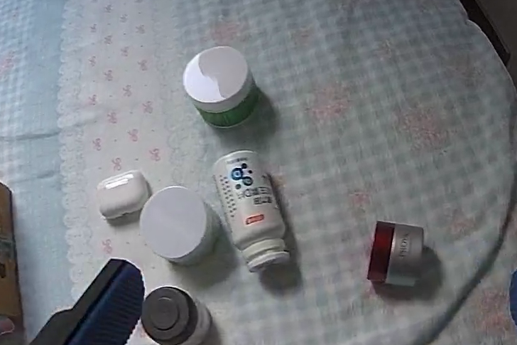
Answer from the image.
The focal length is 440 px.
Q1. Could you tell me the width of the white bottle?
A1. I'd estimate 0.048 meters.

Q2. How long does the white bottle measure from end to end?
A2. I'd put the white bottle at 0.107 meters.

